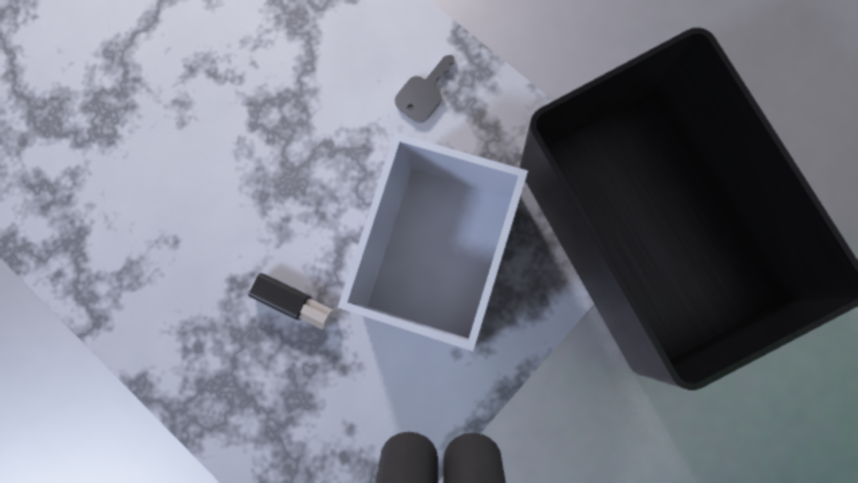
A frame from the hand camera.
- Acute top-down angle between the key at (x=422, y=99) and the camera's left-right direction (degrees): 51
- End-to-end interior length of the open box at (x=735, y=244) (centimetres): 13.3
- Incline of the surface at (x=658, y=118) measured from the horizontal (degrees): 0
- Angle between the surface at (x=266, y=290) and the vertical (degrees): 90
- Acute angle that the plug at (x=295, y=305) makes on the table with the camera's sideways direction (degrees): 25
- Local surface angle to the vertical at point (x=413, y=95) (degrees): 90
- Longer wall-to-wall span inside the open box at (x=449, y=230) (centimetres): 8.2
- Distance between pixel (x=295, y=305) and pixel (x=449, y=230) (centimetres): 9.5
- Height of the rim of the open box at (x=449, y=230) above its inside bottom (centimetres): 5.5
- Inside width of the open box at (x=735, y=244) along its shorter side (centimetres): 8.6
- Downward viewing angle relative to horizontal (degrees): 81
